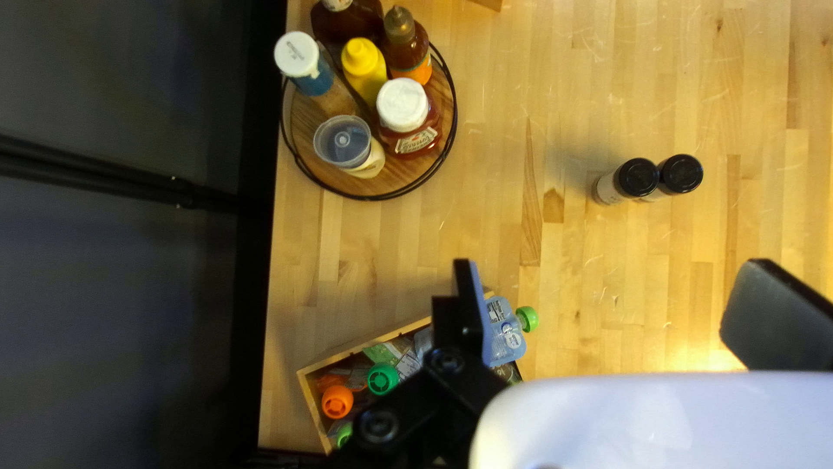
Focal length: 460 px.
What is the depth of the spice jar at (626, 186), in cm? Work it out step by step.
Real size ≈ 3.9 cm
Edge pixels: (619, 166), (630, 198)
Size in pixels = √((630 - 619)² + (198 - 166)²) = 34 px
Distance from the camera = focal length × real size / size in pixels = 460 × 3.9 / 34 = 52.8 cm
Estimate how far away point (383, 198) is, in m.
0.623
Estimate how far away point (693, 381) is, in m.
0.079
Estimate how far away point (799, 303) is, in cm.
12.2
